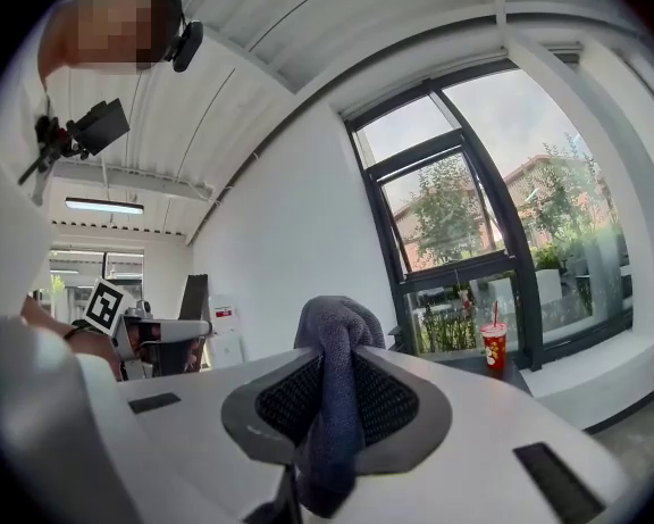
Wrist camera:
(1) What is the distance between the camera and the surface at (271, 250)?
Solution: approximately 139.3 cm
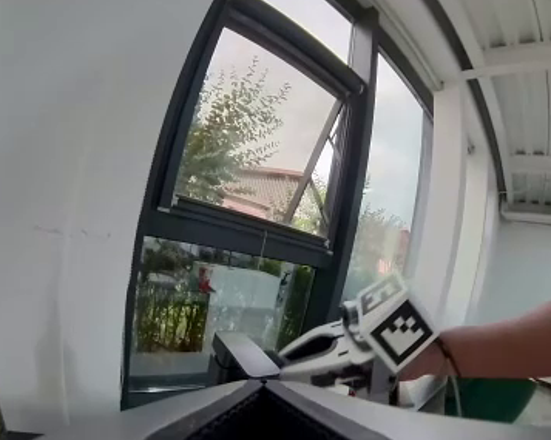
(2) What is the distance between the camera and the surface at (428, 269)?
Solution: approximately 133.8 cm
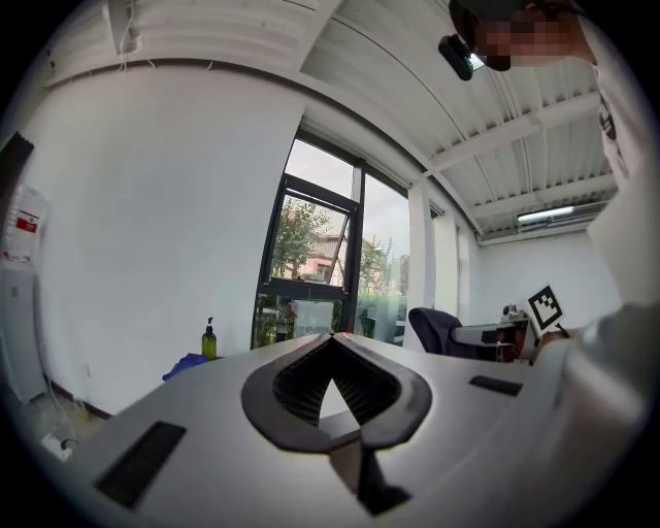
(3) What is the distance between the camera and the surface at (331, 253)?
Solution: approximately 136.9 cm
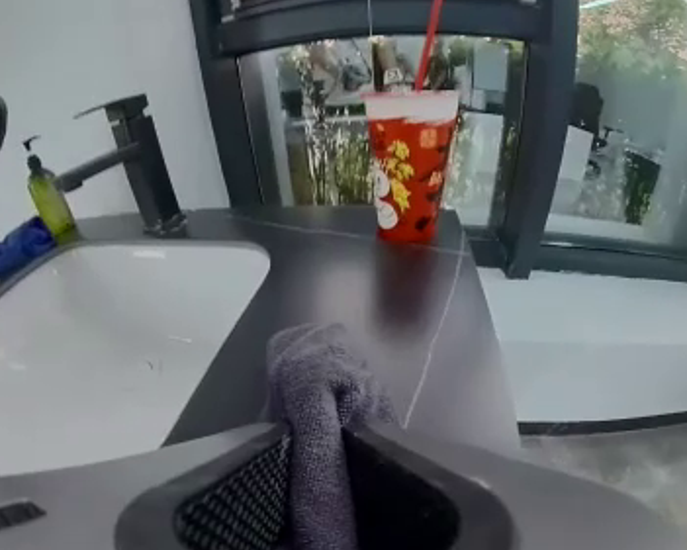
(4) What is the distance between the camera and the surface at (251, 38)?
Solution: approximately 56.5 cm
